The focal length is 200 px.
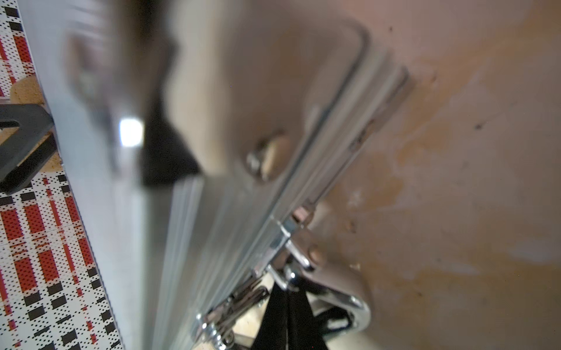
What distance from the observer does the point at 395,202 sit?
61 millimetres

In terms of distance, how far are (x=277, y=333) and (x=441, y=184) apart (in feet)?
0.21

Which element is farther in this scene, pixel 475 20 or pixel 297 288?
pixel 297 288

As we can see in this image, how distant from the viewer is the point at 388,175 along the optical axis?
0.200 ft

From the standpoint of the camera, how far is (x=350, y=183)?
6.8 centimetres

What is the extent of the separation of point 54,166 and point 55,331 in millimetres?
368

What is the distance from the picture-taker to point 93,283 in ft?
1.68

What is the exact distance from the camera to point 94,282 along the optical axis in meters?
0.52

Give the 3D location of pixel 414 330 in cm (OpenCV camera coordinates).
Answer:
(4.5, 4.8, 6.4)

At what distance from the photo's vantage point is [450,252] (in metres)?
0.05

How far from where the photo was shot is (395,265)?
0.213ft

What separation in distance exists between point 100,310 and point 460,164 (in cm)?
75.9

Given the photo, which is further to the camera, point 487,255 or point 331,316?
point 331,316

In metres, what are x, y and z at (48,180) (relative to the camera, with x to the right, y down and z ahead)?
(-0.612, 0.016, 0.520)

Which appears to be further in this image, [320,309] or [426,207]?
[320,309]

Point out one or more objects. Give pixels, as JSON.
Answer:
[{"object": "latch", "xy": [230, 306]}, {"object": "handle", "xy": [356, 304]}]

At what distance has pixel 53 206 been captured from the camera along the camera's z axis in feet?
1.67

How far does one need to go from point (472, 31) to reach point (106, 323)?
2.557 feet
